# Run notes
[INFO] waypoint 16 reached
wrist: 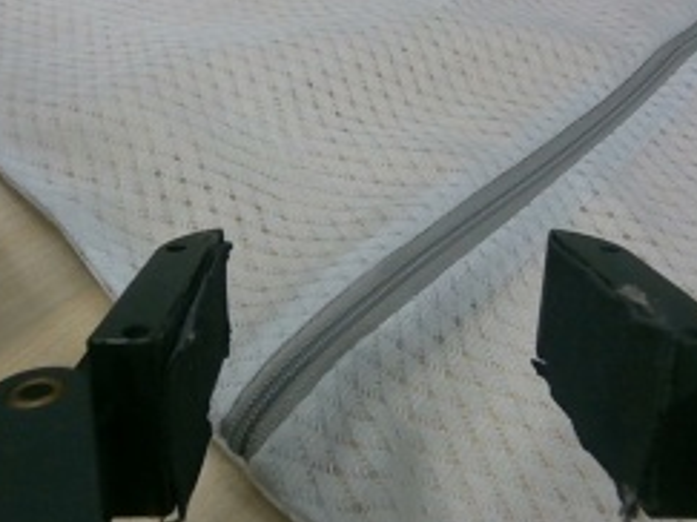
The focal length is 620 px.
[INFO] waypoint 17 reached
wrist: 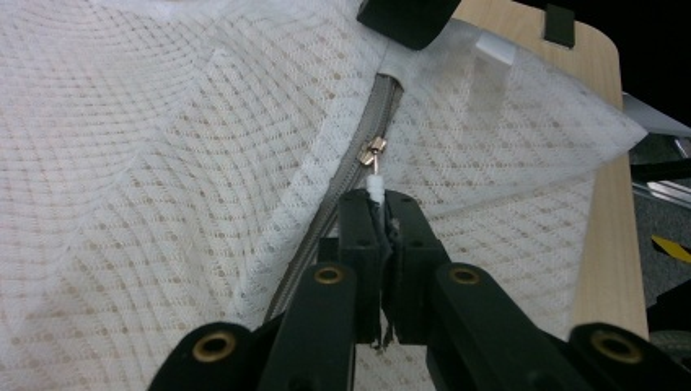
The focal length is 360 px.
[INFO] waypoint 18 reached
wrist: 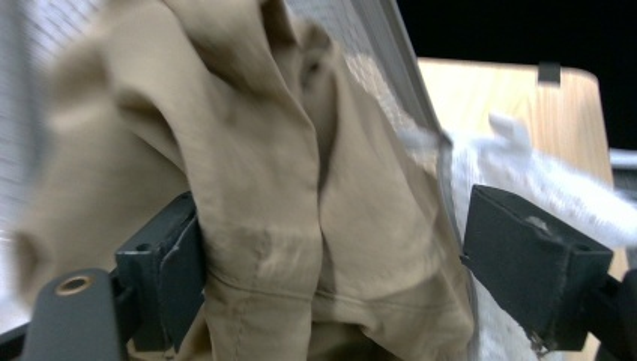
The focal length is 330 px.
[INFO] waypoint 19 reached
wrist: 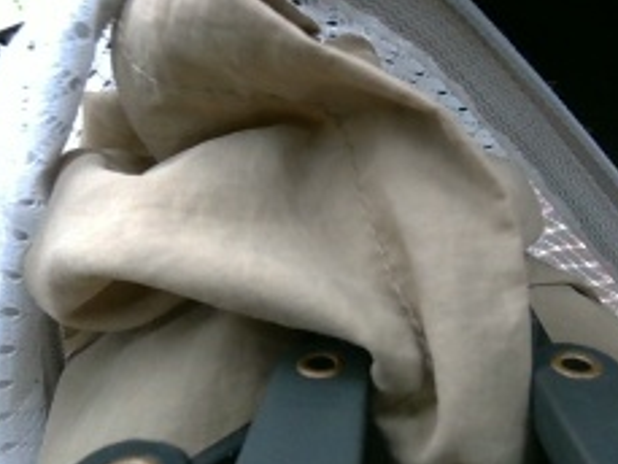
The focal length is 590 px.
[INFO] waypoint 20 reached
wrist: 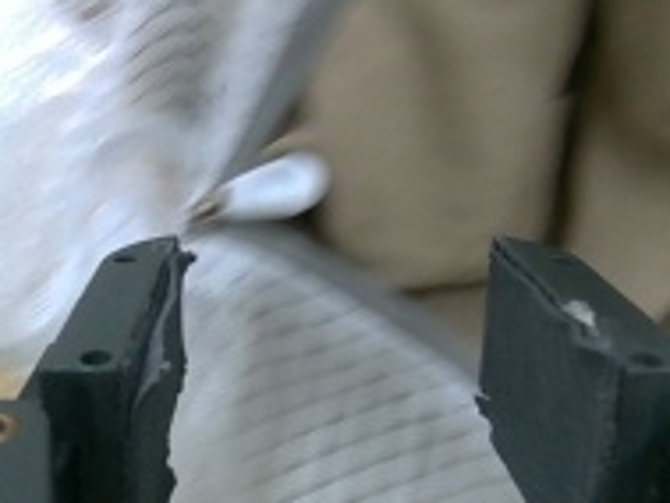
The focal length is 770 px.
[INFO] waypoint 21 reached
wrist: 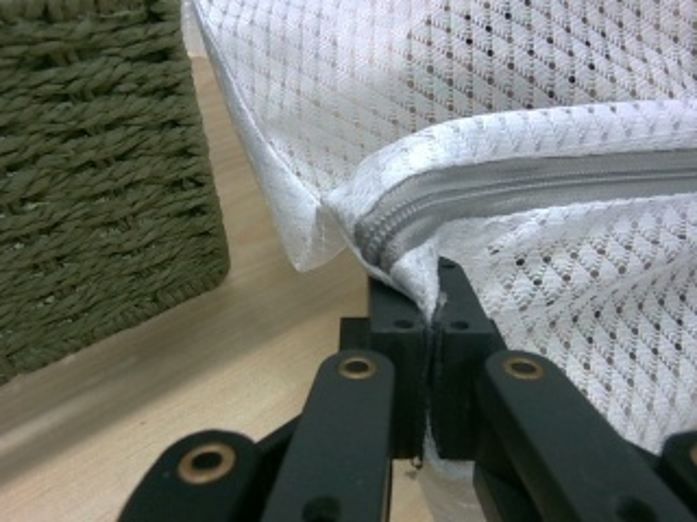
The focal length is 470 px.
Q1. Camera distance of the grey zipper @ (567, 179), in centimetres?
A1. 11.0

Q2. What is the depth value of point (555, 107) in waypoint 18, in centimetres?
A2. 32.6

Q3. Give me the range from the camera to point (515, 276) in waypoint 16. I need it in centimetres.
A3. 15.6

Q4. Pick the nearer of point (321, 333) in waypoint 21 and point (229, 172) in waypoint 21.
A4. point (321, 333) in waypoint 21

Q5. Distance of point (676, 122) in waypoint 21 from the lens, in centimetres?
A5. 10.8

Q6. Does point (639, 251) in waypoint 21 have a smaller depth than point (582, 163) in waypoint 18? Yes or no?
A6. Yes.

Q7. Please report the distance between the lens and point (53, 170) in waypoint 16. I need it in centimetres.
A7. 16.6

